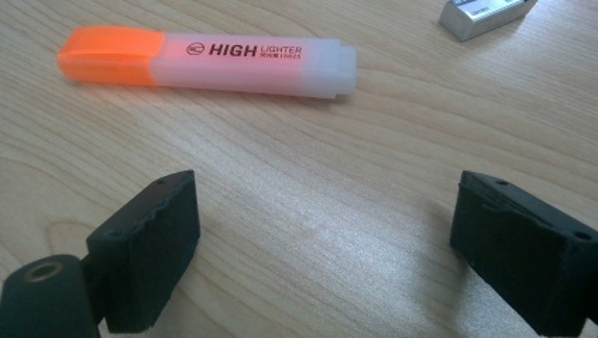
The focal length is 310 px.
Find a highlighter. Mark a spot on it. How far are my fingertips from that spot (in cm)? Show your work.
Where the fingertips would meet: pixel (322, 186), depth ≈ 11.2 cm
Highlighter: pixel (109, 54), depth ≈ 12.1 cm
Forward = object depth - fingertip depth = 12.1 - 11.2 = 0.9 cm
Right of the fingertips ≈ -8.4 cm
Down from the fingertips ≈ -5.2 cm
Distance = √(forward² + right² + down²) = √(0.9² + (-8.4)² + (-5.2)²) = 9.9 cm
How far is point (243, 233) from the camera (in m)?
0.101
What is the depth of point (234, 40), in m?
0.124
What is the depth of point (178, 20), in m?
0.152
